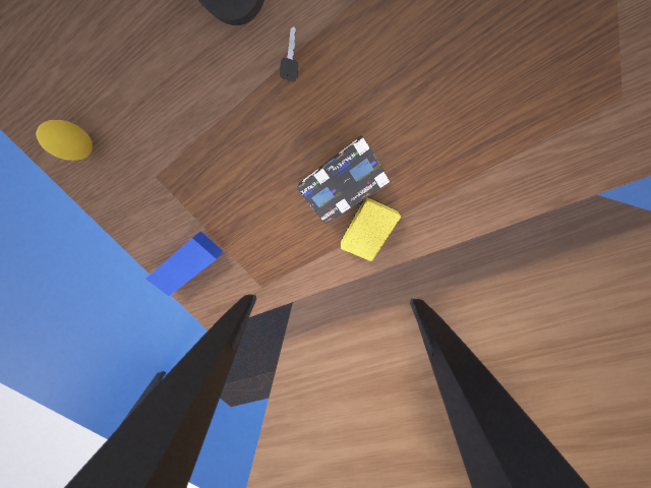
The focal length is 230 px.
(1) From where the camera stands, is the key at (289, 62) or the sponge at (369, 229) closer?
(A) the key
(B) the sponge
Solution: A
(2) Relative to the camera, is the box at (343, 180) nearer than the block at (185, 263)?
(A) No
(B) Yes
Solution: B
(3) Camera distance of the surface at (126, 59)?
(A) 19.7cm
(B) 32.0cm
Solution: B
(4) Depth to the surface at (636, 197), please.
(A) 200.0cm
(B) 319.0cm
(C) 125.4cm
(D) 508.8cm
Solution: C
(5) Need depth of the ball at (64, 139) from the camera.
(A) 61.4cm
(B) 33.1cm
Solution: B
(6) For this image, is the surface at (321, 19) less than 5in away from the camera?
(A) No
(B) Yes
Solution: A
